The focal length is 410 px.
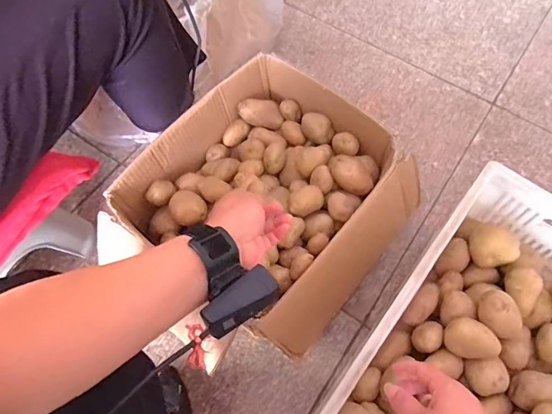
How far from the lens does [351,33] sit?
107.2 centimetres

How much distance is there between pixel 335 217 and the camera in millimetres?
667

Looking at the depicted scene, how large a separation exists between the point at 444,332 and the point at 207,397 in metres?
0.416

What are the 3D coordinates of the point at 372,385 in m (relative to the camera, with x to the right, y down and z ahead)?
(0.130, 0.238, 0.539)

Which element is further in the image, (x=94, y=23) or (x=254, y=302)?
(x=94, y=23)

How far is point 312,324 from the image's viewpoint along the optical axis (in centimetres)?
63.8

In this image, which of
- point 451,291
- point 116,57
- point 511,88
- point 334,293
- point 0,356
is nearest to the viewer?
point 0,356

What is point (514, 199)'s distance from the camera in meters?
0.580

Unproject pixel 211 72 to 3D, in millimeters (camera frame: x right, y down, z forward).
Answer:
(-129, -277, 863)

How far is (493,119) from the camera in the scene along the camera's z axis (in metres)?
0.927

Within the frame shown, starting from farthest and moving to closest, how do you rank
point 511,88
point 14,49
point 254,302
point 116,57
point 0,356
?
point 511,88 → point 116,57 → point 14,49 → point 254,302 → point 0,356

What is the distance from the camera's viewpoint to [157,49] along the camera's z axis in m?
0.581

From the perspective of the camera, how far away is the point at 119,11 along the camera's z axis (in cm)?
48.0

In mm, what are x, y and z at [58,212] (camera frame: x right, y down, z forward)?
(-432, 10, 867)

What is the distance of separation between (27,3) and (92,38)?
0.208 ft

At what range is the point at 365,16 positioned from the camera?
3.595 feet

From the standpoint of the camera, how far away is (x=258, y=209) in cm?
42.8

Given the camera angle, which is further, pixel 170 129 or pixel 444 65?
pixel 444 65

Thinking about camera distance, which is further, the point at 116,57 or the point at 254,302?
the point at 116,57

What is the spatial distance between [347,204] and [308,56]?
0.522m

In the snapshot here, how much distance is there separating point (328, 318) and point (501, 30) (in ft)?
2.968

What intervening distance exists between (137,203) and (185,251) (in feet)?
1.234

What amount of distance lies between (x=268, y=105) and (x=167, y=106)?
19.6cm
